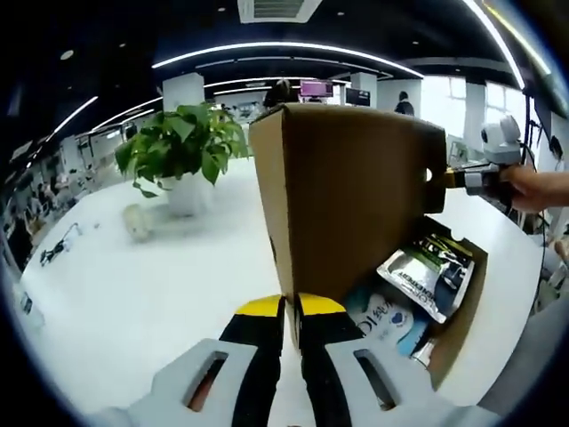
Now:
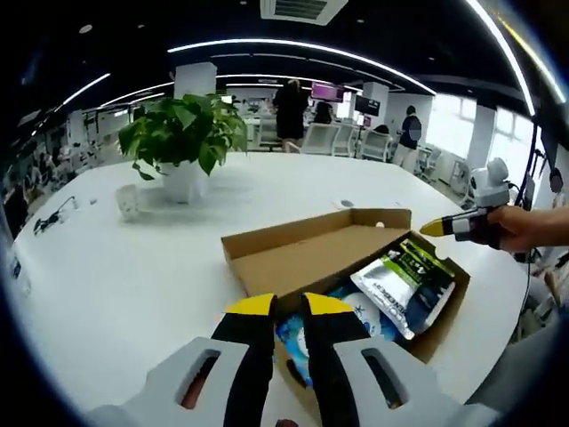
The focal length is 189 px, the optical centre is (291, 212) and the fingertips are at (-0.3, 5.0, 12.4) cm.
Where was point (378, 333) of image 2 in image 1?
[411, 321]
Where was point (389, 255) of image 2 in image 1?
[409, 243]
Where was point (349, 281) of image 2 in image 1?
[376, 274]
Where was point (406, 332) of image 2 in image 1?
[438, 316]
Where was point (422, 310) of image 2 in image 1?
[449, 292]
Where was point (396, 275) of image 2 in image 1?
[418, 262]
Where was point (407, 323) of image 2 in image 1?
[437, 307]
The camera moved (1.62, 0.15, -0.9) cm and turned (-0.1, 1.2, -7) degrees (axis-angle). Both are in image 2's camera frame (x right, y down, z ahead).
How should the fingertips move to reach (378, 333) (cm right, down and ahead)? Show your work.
In image 1: (411, 321)
Lens distortion: too large to triangulate
Depth ≈ 17.5 cm
Right of the camera ≈ 10.5 cm
Down from the camera ≈ 14.6 cm
From the fingertips = (right, down, depth) − fingertips = (10.5, 14.6, 17.5) − (-0.3, 5.0, 12.4) = (10.8, 9.6, 5.1) cm
Between the fingers? no
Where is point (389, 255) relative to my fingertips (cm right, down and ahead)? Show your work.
In image 1: (409, 243)
Lens distortion: too large to triangulate
Depth ≈ 25.8 cm
Right of the camera ≈ 15.3 cm
Down from the camera ≈ 6.7 cm
From the fingertips = (right, down, depth) − fingertips = (15.3, 6.7, 25.8) − (-0.3, 5.0, 12.4) = (15.6, 1.7, 13.4) cm
Between the fingers? no
